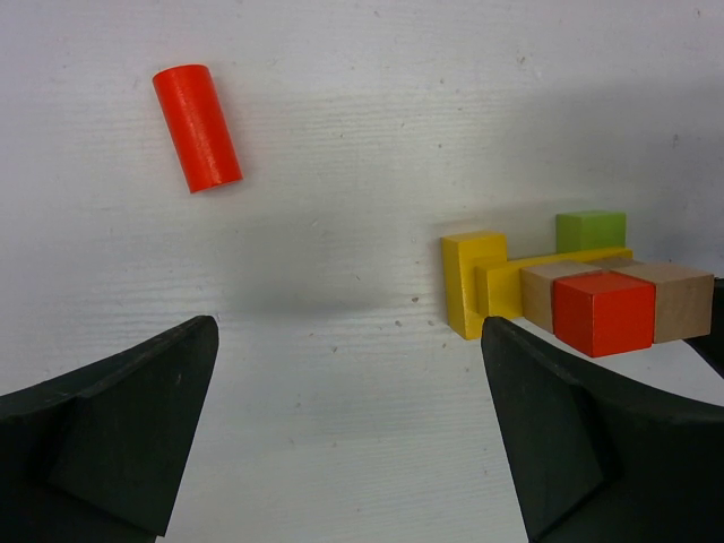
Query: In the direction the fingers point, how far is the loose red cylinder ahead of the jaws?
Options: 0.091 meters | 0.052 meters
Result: 0.091 meters
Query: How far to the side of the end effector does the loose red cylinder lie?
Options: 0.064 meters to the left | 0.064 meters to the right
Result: 0.064 meters to the left
